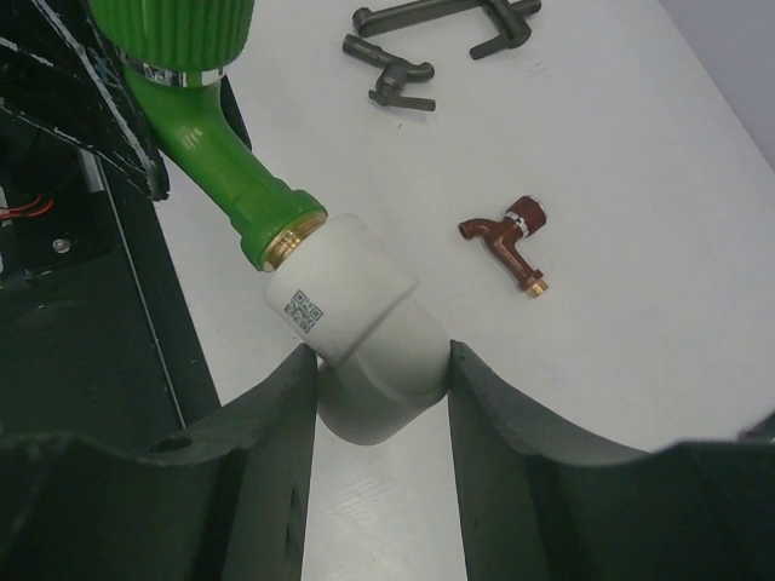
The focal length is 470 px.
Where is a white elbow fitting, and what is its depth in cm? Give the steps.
Location: (343, 289)
Opposite edges: (310, 236), (407, 422)
Apparent size = √((407 − 310)² + (422 − 236)²) = 210 px
True size ≈ 5.9 cm
Distance = focal length × true size ÷ apparent size = 470 × 5.9 ÷ 210 = 13.2 cm
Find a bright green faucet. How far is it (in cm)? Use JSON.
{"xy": [176, 45], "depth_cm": 11.3}
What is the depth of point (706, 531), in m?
0.035
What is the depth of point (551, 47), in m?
0.585
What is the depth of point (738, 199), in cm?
56.1
